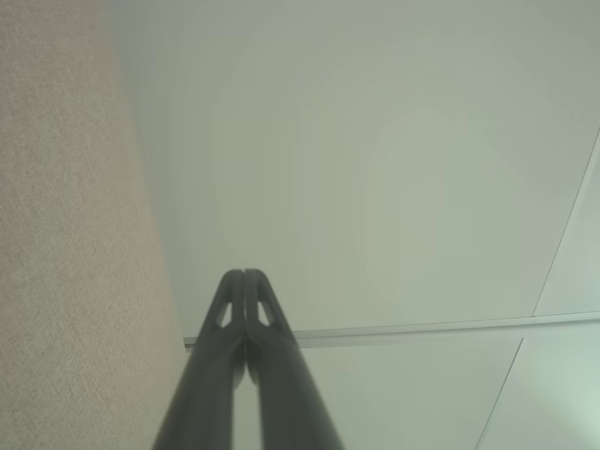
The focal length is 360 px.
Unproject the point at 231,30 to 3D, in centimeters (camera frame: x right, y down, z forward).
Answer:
(-12.1, -34.5, 64.4)

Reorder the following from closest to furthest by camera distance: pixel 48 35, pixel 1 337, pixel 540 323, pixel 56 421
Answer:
pixel 1 337 < pixel 56 421 < pixel 48 35 < pixel 540 323

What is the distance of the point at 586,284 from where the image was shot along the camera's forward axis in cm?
91.1

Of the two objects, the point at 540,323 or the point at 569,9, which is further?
the point at 540,323

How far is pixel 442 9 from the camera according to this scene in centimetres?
68.7

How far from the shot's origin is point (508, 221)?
871mm

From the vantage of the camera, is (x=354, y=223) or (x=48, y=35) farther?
(x=354, y=223)

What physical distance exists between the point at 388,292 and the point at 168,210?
23.09 inches

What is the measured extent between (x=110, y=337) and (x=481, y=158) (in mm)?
792

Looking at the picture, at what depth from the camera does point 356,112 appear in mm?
746

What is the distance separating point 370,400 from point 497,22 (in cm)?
99.9

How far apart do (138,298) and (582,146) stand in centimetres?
88.6

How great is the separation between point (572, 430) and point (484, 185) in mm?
901

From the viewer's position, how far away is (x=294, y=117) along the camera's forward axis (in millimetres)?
733

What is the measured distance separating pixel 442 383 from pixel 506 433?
286mm

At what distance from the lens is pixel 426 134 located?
2.561 feet

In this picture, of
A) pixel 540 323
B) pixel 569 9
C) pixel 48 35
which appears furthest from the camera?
pixel 540 323

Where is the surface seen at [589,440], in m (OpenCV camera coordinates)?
(0.916, 0.680, 1.151)

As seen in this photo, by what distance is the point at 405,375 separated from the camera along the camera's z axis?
106.1 cm

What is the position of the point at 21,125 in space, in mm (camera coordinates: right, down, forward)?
(-162, -59, 190)

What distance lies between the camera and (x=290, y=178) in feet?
2.575

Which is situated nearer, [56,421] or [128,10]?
[56,421]

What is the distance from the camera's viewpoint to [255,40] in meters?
0.660
